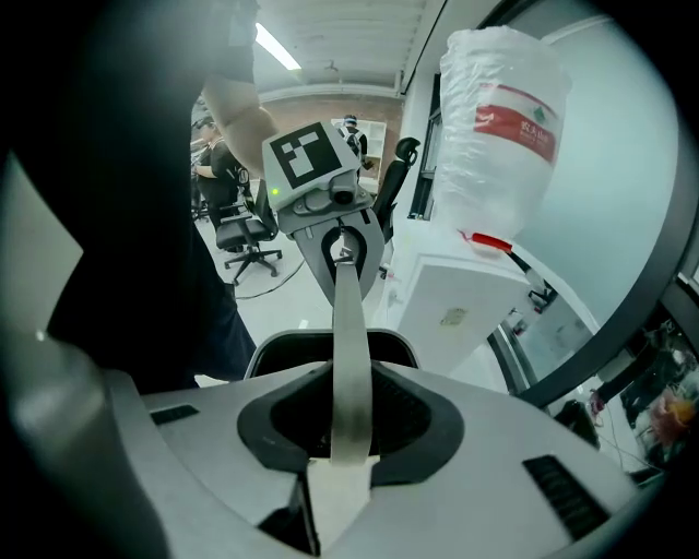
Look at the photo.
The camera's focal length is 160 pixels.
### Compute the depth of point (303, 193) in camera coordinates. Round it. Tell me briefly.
It's 15 centimetres away.

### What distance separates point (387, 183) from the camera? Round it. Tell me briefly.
Looks like 108 centimetres.

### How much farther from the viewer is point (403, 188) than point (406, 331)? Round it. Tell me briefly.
Roughly 184 centimetres farther from the camera.

